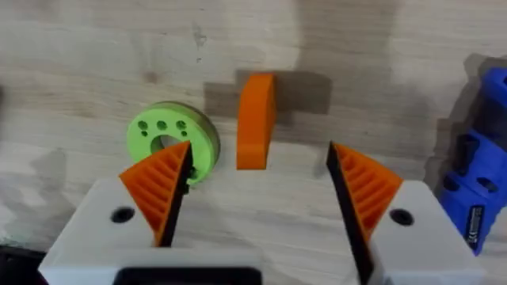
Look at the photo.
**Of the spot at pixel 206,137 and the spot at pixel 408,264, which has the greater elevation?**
The spot at pixel 408,264 is higher.

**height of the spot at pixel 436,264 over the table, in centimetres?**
Its height is 19 centimetres.

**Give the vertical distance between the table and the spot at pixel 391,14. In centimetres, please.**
Its height is 0 centimetres.

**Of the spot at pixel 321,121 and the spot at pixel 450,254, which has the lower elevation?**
The spot at pixel 321,121 is lower.

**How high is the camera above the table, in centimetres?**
The camera is at 25 centimetres.

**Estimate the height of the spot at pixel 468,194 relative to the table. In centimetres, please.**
Its height is 4 centimetres.

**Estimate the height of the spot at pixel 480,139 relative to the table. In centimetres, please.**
It's 3 centimetres up.

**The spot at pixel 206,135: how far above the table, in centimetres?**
It's 2 centimetres up.

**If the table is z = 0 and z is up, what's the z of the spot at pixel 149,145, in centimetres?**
It's 2 centimetres up.

